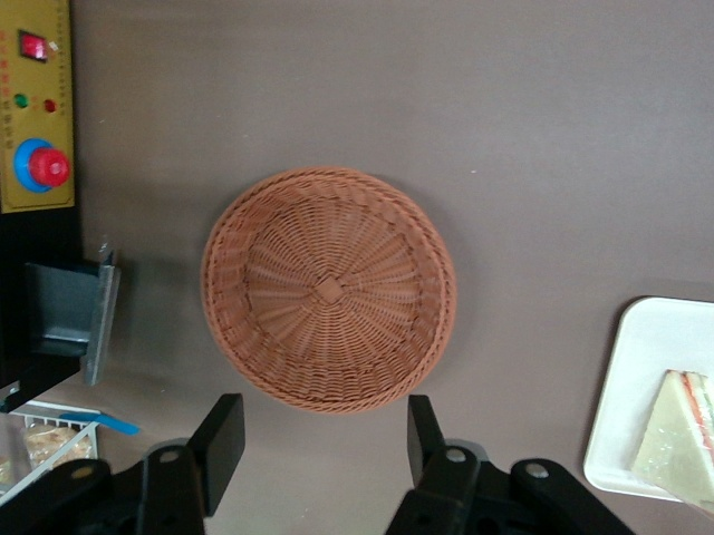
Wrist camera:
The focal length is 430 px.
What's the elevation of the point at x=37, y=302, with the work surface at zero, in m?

0.089

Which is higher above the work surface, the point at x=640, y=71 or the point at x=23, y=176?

point at x=23, y=176

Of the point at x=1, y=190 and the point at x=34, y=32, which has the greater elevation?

point at x=1, y=190

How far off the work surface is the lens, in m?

0.510

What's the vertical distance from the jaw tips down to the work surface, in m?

0.369

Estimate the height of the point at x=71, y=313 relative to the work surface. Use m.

0.076

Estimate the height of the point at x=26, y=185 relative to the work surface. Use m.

0.090

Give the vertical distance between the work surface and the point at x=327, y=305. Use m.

0.018

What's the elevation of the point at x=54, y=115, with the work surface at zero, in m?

0.046

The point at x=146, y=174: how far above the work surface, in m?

0.000

